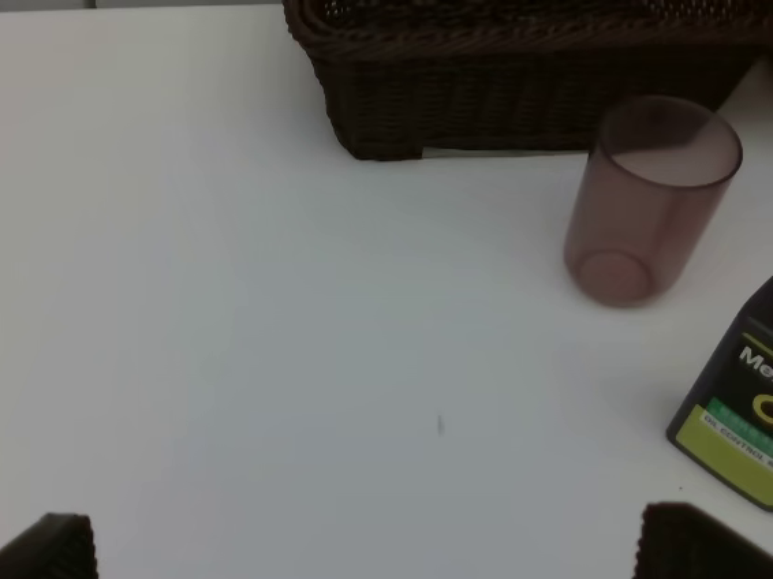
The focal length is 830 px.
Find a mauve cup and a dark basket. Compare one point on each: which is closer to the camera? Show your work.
Mauve cup: pixel (650, 198), depth: about 41.0 cm
Dark basket: pixel (514, 82), depth: about 50.4 cm
Comparison: 41.0 < 50.4
Closer: mauve cup
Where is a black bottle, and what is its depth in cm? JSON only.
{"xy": [735, 425], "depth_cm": 37.6}
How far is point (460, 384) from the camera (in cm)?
44.5
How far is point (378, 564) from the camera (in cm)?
38.0
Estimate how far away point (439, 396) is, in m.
0.440
